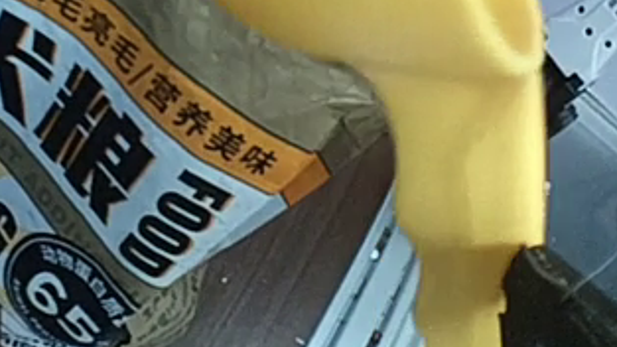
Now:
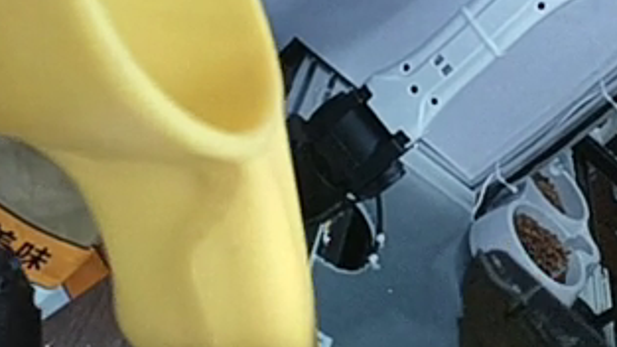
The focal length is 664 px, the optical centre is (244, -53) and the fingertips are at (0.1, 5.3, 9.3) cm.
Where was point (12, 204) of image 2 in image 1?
[244, 106]
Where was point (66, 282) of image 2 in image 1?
[284, 189]
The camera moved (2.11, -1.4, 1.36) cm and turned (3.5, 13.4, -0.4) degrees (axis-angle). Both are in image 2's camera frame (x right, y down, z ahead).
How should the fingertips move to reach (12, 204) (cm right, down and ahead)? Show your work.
Match in image 1: (244, 106)
Lens distortion: too large to triangulate
Estimated depth ≈ 17.0 cm
Right of the camera ≈ -6.5 cm
Down from the camera ≈ 7.2 cm
From the fingertips = (right, down, depth) - fingertips = (-6.5, 7.2, 17.0) - (0.1, 5.3, 9.3) = (-6.6, 1.9, 7.7) cm
Between the fingers? no
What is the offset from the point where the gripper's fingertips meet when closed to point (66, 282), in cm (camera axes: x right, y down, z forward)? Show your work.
Match in image 1: (284, 189)
Lens distortion: too large to triangulate
Estimated depth ≈ 18.0 cm
Right of the camera ≈ -5.4 cm
Down from the camera ≈ 10.2 cm
From the fingertips = (right, down, depth) - fingertips = (-5.4, 10.2, 18.0) - (0.1, 5.3, 9.3) = (-5.5, 4.9, 8.7) cm
Between the fingers? no
